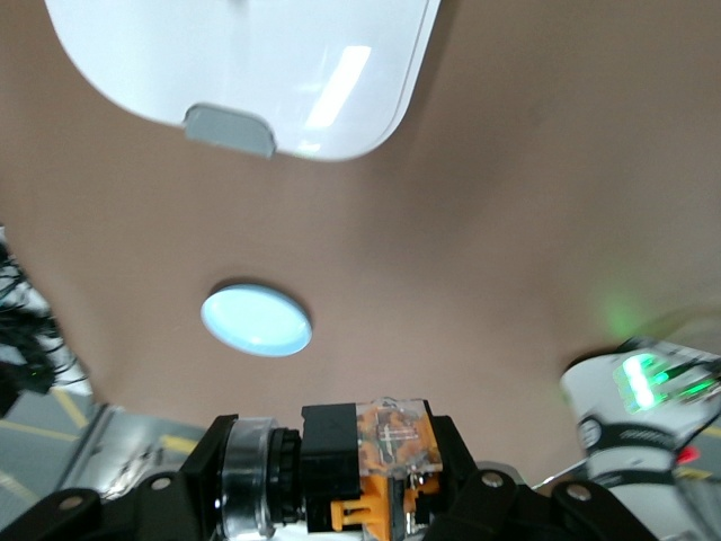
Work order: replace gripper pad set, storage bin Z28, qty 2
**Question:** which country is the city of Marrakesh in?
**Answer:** Marrakesh is in Morocco.

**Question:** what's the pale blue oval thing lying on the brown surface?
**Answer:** It looks like a small, flat, round disc or lid, though I can't tell exactly what it's for.

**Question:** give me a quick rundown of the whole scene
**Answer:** The wrist camera is looking at a brown surface with a glossy white rounded object at the top and a small pale disc near the middle. The black gripper hardware runs along the bottom edge, with orange and clear plastic parts on it. Part of a white arm with a glowing green light is at the right, and grey floor with yellow lines shows at the lower left.

**Question:** Depth estimate for the point at [216, 239], please. Measure in meters. Roughly is fine.
**Answer:** 0.62 m.

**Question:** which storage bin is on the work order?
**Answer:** Bin Z28

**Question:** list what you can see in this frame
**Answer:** A brown tabletop, a glossy white item with a grey tab, a pale round disc, a black gripper with orange and clear parts, a white robot arm part with a green light, and some dark cabling.

